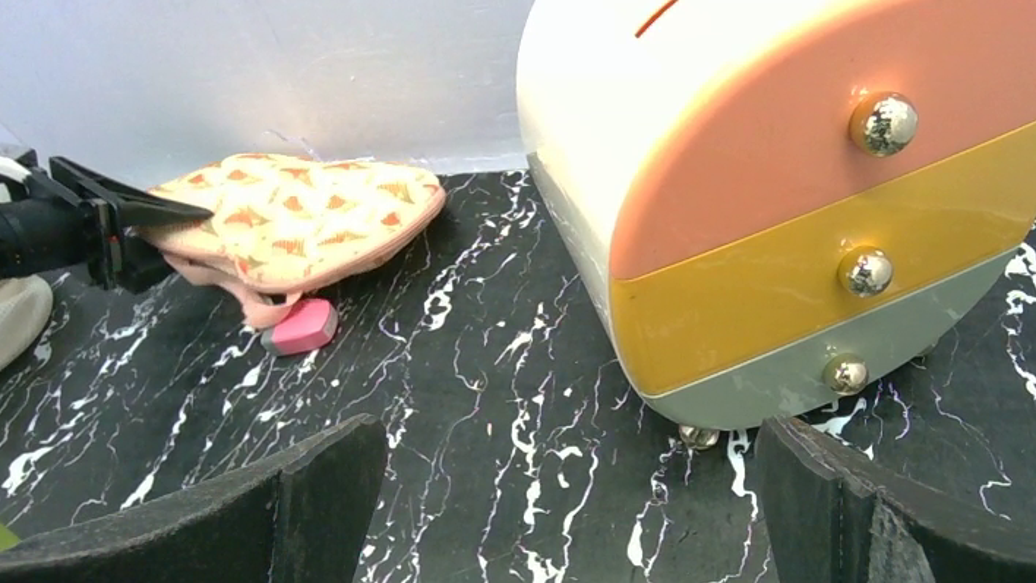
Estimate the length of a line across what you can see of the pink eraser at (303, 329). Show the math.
True span: about 5.9 cm
Edge pixels: (275, 354), (332, 306)
Apparent span = sqrt((332 - 275)^2 + (354 - 306)^2) = 75 px
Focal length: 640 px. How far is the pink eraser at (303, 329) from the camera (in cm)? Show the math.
Distance = focal length * true span / apparent span = 640 * 5.9 / 75 = 50.3 cm
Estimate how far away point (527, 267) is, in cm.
52.9
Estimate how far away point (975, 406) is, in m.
0.379
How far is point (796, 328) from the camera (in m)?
0.309
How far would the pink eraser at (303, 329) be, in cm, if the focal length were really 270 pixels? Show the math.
Distance = focal length * true span / apparent span = 270 * 5.9 / 75 = 21.2 cm
